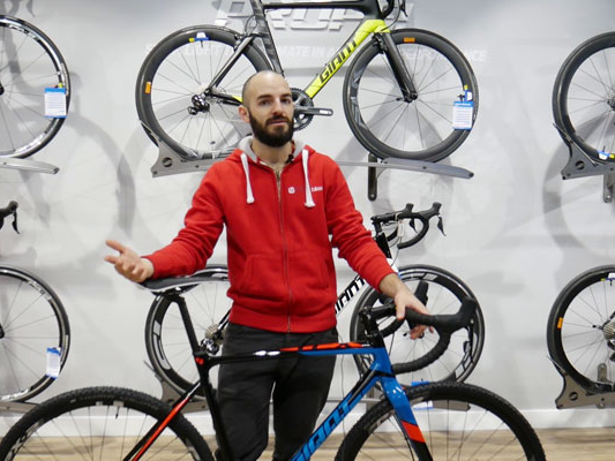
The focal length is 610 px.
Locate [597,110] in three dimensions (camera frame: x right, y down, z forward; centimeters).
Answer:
(162, -68, 345)

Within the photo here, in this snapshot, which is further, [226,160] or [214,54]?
[214,54]

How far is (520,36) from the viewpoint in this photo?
3.41m

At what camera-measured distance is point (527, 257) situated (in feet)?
11.5

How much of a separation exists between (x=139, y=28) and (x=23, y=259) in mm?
1404

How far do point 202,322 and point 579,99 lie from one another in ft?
8.04

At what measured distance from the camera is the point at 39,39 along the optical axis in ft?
9.51

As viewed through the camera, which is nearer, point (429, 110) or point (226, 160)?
point (226, 160)

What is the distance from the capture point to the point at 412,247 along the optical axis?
3.44 meters

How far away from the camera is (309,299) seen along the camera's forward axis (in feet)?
6.42

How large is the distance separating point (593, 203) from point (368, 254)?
2.09m

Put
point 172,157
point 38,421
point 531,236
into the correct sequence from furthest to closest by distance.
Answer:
point 531,236 → point 172,157 → point 38,421

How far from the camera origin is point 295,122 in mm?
2978

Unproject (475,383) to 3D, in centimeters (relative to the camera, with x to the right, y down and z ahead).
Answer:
(97, 88, 355)

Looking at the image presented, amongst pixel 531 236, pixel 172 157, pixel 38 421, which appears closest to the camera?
pixel 38 421

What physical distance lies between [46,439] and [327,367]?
194cm

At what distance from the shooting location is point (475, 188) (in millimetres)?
3461

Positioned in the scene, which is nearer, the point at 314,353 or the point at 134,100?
the point at 314,353

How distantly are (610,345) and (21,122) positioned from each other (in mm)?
3405

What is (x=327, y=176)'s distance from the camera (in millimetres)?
2049

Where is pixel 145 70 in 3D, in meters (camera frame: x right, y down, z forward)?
(-0.79, -0.78, 2.95)

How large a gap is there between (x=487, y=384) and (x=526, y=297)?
548 millimetres

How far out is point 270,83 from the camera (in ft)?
6.35
